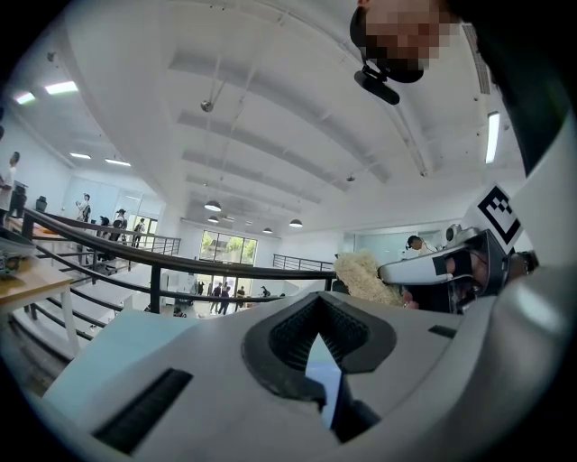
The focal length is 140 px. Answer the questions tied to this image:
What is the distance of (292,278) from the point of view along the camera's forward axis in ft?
3.54

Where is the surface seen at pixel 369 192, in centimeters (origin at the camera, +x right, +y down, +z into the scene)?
(286.8, -112.2, 413.5)

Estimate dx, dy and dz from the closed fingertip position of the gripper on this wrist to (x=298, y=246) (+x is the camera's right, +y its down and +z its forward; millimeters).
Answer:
(642, 978, 6322)

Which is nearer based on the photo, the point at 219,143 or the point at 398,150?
the point at 398,150

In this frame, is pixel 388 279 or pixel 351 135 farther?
pixel 351 135

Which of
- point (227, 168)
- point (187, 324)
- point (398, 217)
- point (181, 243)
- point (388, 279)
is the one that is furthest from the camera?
point (181, 243)

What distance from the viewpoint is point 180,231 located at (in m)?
5.57

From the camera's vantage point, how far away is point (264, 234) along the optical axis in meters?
7.07

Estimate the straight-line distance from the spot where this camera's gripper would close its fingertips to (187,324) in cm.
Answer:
71.3

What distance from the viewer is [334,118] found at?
2196 mm

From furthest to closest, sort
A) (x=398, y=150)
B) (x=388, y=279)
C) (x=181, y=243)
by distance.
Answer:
(x=181, y=243), (x=398, y=150), (x=388, y=279)

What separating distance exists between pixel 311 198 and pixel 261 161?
2635 millimetres

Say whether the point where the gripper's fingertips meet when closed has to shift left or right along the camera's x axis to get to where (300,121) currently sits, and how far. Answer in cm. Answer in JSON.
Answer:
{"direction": "right", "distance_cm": 31.7}

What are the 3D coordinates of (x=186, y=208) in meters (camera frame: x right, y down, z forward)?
(-4.782, -0.795, 5.663)

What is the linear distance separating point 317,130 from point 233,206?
16.673 feet

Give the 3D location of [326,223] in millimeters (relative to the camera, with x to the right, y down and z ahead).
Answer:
(1706, -86, 5425)

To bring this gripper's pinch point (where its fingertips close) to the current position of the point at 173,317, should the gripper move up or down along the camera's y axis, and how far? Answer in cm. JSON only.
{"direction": "down", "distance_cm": 40.0}

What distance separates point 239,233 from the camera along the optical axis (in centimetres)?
673.2

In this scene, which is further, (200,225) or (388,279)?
(200,225)

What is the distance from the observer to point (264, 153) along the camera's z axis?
3.57m

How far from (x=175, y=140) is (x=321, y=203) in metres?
5.88

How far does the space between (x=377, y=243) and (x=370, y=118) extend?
13.937 feet

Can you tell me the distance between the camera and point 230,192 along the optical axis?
5.29 metres

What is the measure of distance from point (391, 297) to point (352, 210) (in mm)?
5018

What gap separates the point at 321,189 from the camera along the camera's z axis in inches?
198.41

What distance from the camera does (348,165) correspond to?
139.33 inches

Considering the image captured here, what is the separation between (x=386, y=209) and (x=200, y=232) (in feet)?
24.99
